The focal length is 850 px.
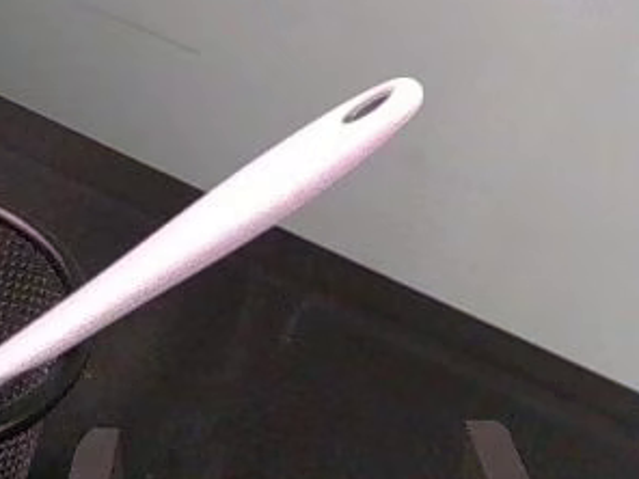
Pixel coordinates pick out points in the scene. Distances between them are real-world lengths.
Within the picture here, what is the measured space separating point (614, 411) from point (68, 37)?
0.559 meters

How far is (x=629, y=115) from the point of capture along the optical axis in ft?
2.223

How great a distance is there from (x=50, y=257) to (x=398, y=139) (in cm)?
54.5

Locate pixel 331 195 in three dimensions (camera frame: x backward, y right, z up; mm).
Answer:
(-764, 9, 41)

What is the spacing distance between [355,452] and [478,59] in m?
0.424

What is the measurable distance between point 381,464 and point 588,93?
17.05 inches

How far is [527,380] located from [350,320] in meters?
0.085

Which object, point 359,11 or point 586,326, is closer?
point 359,11

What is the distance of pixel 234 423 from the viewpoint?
0.329 metres

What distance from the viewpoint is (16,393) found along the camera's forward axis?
0.179 meters

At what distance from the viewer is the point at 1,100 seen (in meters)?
0.435

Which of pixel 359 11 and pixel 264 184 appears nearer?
pixel 264 184

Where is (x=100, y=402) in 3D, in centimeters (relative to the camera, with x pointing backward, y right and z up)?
(-31.5, -8.1, -6.0)

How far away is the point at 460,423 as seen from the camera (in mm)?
372

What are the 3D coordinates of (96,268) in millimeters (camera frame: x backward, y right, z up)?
(-367, -98, -13)

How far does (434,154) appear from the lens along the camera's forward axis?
727mm

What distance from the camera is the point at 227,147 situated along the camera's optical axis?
766mm

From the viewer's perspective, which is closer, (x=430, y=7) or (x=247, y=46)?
(x=430, y=7)

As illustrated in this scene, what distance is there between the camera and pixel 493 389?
1.300 ft

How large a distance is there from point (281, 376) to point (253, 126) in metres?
0.425

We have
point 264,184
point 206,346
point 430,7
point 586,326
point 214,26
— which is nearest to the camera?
point 264,184

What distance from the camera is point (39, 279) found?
208mm

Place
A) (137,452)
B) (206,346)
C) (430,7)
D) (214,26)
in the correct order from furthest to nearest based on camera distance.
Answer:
(214,26), (430,7), (206,346), (137,452)
